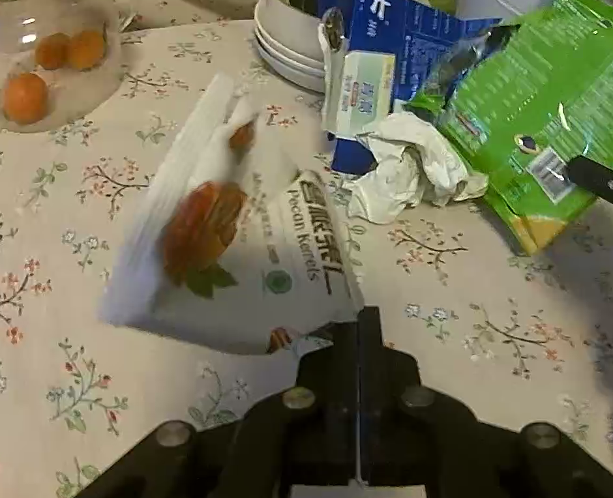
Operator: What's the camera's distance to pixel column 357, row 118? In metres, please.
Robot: 0.264 metres.
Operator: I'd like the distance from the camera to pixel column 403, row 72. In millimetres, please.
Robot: The depth is 270 millimetres.
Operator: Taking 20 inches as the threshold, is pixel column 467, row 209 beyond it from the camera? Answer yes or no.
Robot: No.
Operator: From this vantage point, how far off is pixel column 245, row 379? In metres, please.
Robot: It's 0.193 metres away.
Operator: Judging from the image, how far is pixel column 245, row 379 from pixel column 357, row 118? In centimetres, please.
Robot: About 18.2 centimetres.
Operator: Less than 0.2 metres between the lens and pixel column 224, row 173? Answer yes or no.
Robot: Yes.
